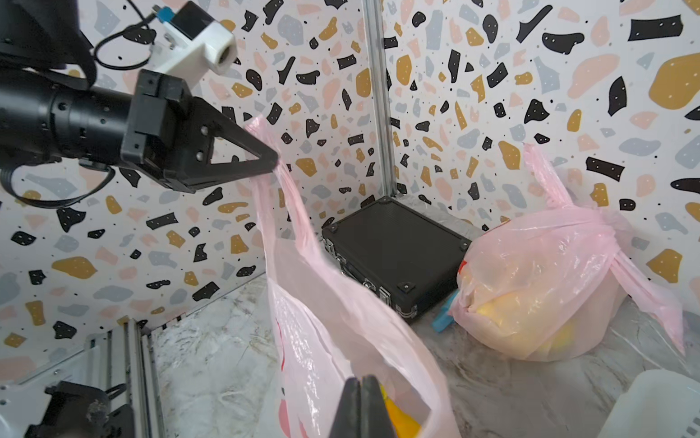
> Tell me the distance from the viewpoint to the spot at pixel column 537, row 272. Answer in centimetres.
41 centimeters.
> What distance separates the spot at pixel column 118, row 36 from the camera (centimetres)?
52 centimeters.
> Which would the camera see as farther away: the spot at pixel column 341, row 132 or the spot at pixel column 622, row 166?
The spot at pixel column 341, row 132.
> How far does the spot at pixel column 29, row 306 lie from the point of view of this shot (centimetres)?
57 centimeters.
